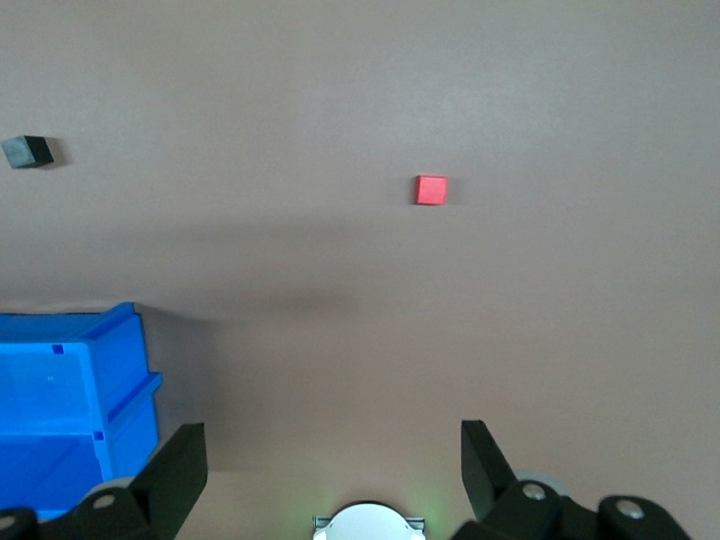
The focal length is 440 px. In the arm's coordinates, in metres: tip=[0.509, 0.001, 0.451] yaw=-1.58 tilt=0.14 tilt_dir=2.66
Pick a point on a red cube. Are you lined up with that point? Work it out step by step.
Red cube: at (431, 186)
Spot straight below the gripper: (372, 237)
Gap right in the picture ≈ 0.077 m
Gap up in the picture ≈ 0.071 m
Picture right, in the arm's axes = (cos(yaw), sin(yaw)) = (cos(-1.58), sin(-1.58)) = (-0.009, -1.000)
Picture up, in the arm's axes = (-sin(yaw), cos(yaw)) = (1.000, -0.009)
Move = gap right · picture right + gap up · picture up = 0.077 · (-0.009, -1.000) + 0.071 · (1.000, -0.009) = (0.070, -0.078) m
Target = tip + move = (0.509, 0.001) + (0.070, -0.078) = (0.579, -0.077) m
Distance to move = √(0.070² + (-0.078)²) = 0.105 m
Lined up (within 0.02 m)? 0.105 ≥ 0.02, so no
